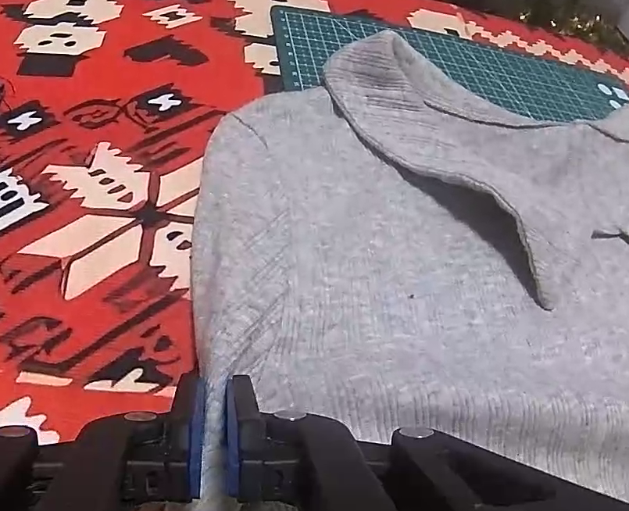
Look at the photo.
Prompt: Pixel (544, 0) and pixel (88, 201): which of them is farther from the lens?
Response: The farther one is pixel (544, 0).

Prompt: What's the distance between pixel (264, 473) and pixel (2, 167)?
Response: It's about 188 millimeters.

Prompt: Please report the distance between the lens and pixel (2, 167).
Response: 220 millimeters.

